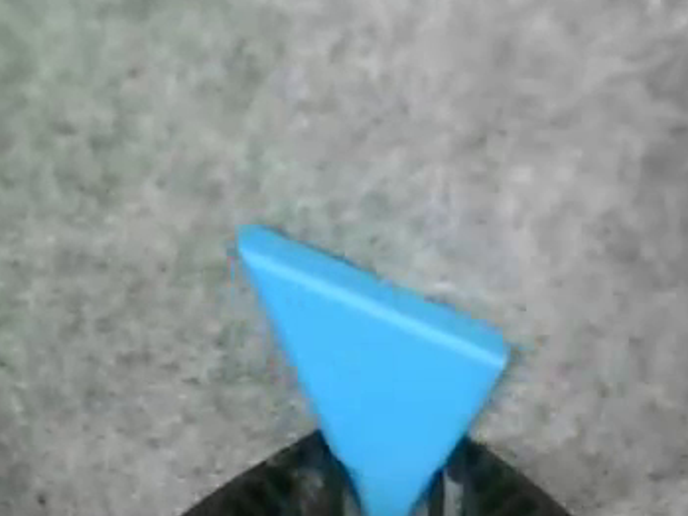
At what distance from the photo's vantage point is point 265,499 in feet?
0.35

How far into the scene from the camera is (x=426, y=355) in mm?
108

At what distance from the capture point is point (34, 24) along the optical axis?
0.329 feet

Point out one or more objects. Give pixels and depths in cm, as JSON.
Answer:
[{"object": "light-blue triangle", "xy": [377, 363], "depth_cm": 10.8}]

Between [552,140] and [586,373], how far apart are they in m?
0.03

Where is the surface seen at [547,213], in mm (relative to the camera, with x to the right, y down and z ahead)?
(24, -5, 107)

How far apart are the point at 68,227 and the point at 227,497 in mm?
37

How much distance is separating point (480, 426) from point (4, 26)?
75 mm

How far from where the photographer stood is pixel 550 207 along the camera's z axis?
0.349 feet

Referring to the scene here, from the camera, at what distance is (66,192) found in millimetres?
107

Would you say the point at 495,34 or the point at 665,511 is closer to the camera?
the point at 495,34

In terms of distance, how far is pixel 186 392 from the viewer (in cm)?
11.7

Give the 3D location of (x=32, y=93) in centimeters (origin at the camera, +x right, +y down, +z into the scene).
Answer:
(-3.5, -1.8, 10.3)

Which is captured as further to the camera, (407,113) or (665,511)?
(665,511)

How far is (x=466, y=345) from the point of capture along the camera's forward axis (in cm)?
10.8

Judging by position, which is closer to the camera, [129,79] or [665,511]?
[129,79]

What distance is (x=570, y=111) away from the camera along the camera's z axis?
0.334 feet

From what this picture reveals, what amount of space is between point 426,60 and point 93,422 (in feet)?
0.21
